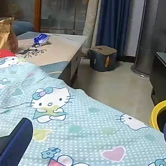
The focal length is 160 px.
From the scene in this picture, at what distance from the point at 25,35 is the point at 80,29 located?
1049mm

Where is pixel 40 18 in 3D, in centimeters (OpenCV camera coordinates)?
(-70.1, -102.7, 241.7)

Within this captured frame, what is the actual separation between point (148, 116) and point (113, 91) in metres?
0.449

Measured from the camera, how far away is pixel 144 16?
167.5 centimetres

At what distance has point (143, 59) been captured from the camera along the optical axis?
6.056 ft

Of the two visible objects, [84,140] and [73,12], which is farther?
[73,12]

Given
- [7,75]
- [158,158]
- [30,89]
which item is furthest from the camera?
[7,75]

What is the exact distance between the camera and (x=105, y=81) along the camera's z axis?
171.0cm

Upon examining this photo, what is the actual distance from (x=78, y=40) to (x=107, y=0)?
82.1 cm

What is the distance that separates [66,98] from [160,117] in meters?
0.295

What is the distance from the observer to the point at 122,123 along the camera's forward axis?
29.5 cm

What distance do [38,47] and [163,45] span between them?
1.435m

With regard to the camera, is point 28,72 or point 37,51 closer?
point 28,72

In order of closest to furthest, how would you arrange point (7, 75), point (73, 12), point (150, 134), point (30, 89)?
point (150, 134) → point (30, 89) → point (7, 75) → point (73, 12)

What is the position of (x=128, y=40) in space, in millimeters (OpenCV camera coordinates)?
(636, -594, 2147)

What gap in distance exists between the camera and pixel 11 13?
2408mm

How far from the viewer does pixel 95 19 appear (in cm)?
198.1

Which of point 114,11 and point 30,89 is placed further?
point 114,11

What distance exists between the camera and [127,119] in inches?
12.17

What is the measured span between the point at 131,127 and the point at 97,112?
2.89 inches

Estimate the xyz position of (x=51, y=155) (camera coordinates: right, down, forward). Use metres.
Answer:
(-0.046, 0.104, 0.216)

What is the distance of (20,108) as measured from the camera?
12.22 inches

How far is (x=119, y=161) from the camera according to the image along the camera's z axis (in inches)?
8.33
